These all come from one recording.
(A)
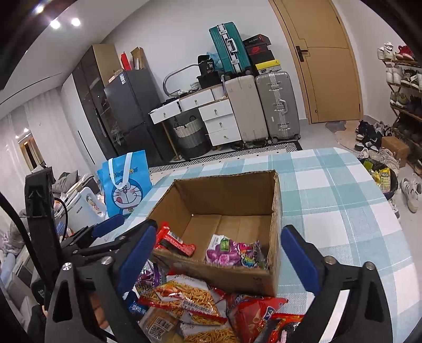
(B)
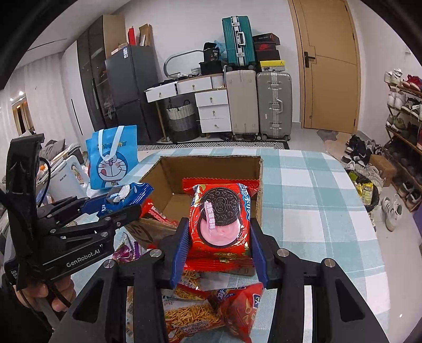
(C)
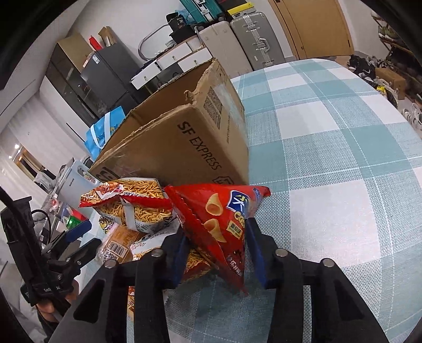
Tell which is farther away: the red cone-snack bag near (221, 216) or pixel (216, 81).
pixel (216, 81)
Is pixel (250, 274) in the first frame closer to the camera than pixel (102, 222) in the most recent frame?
yes
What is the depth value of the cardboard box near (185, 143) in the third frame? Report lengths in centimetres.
11.6 centimetres
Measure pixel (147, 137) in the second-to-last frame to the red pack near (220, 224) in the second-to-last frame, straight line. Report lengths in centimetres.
220.1 centimetres
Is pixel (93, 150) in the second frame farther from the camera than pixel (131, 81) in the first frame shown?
no
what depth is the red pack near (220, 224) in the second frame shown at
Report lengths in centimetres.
10.6 centimetres
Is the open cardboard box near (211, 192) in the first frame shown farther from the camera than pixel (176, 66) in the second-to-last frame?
no
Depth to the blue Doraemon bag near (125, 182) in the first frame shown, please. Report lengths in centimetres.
56.0 centimetres
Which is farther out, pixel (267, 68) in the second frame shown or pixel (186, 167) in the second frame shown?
pixel (267, 68) in the second frame shown
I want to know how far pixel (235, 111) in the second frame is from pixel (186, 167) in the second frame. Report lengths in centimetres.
148.7 centimetres
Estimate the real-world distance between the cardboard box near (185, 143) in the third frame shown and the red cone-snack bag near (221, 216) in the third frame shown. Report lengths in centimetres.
6.0 centimetres
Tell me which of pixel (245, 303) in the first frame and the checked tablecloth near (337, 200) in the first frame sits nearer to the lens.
pixel (245, 303) in the first frame
